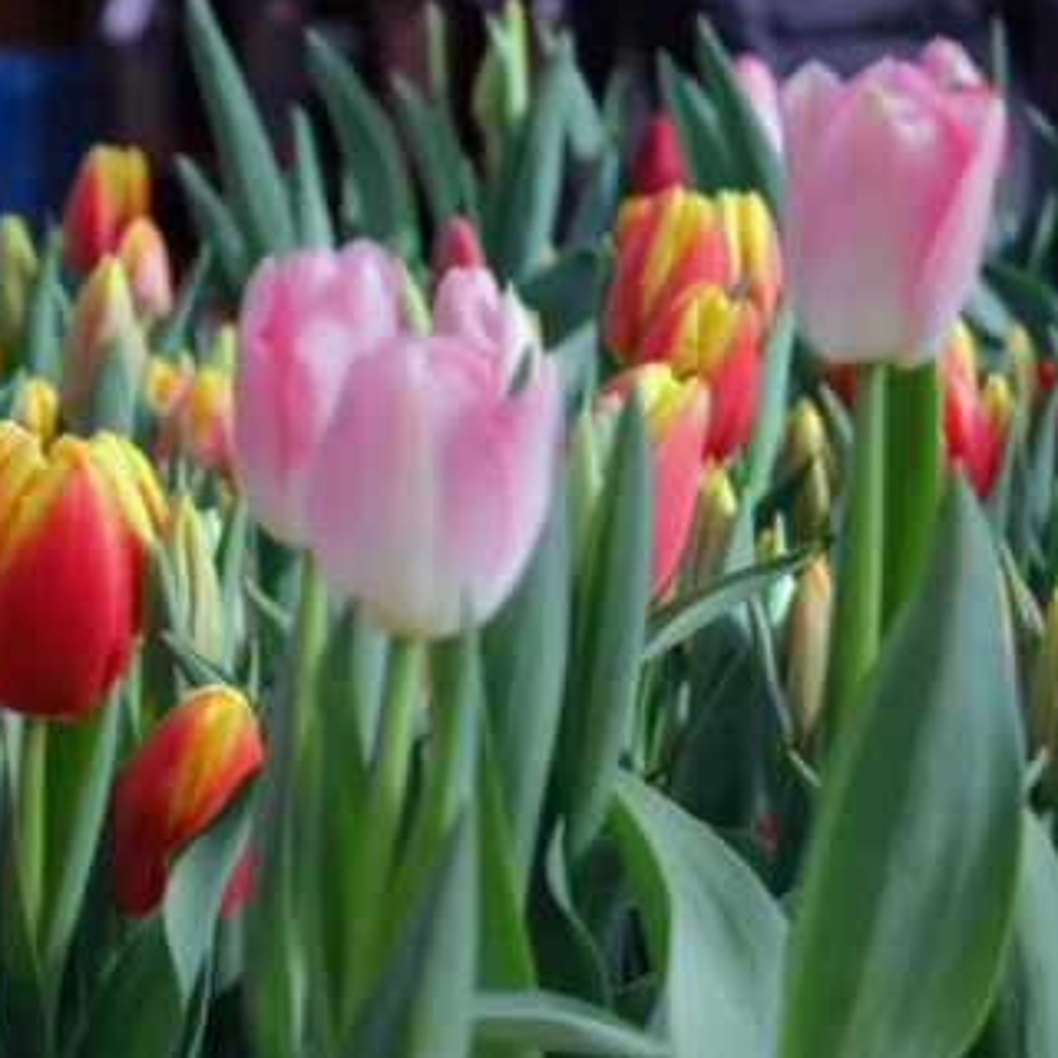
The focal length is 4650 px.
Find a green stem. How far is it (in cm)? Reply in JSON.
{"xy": [857, 550], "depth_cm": 89.1}
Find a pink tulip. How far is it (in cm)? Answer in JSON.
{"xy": [887, 200], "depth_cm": 86.6}
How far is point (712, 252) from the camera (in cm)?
125.6
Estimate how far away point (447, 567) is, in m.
0.80
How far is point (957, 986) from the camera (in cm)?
84.2
